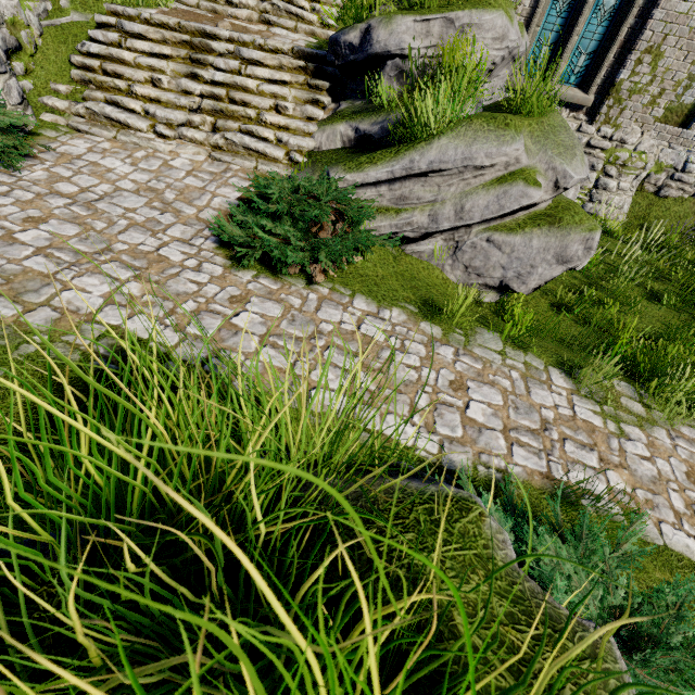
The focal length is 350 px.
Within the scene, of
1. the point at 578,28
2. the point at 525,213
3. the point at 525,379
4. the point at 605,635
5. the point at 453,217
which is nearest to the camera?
the point at 605,635

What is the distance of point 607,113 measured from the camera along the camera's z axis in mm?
9328

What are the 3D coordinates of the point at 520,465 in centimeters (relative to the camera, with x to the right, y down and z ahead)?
(171, 116, 342)

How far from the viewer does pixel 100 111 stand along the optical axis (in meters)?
6.14

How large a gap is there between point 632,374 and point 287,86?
26.4 ft

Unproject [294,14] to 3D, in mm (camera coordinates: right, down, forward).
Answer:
(-1221, -7715, 8055)

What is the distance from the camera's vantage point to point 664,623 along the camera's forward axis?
1.94m

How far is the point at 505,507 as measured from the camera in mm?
2664

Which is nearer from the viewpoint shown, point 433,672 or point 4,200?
point 433,672

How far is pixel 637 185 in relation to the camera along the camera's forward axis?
33.1ft

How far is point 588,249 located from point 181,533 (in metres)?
6.66

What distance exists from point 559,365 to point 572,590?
3.40 m

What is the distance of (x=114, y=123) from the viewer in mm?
6234

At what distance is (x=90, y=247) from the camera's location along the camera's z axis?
421cm

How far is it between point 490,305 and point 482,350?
1.73m

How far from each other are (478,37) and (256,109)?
4.06 m

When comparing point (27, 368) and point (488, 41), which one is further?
point (488, 41)

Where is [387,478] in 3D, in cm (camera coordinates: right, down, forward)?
(16, 54, 143)

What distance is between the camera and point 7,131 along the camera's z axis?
16.6 feet

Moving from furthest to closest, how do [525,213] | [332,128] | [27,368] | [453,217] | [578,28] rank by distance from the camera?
[578,28], [332,128], [525,213], [453,217], [27,368]

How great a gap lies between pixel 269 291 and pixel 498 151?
3.77 m

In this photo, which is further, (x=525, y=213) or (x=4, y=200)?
(x=525, y=213)

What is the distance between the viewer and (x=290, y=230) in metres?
4.69
